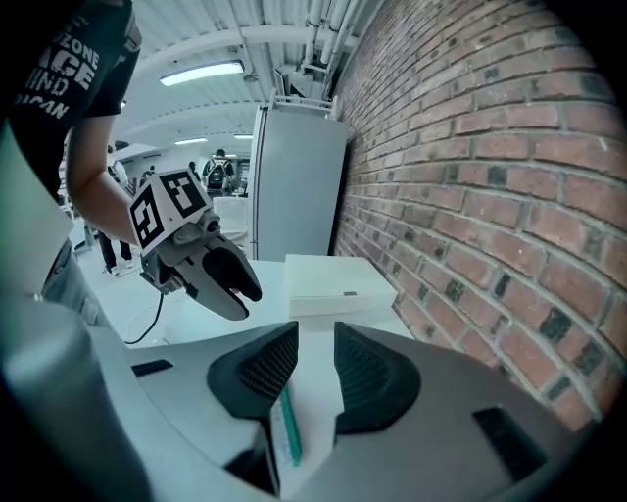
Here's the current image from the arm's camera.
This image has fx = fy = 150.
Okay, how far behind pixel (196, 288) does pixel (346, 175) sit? around 83.8cm
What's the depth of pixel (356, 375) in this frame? around 7.6cm
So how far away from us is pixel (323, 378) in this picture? around 22.0cm
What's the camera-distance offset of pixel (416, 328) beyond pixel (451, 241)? around 6.3cm
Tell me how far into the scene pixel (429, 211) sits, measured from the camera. around 31.7cm
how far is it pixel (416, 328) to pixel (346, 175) around 99.1cm
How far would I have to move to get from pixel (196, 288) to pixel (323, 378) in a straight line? around 25.6cm
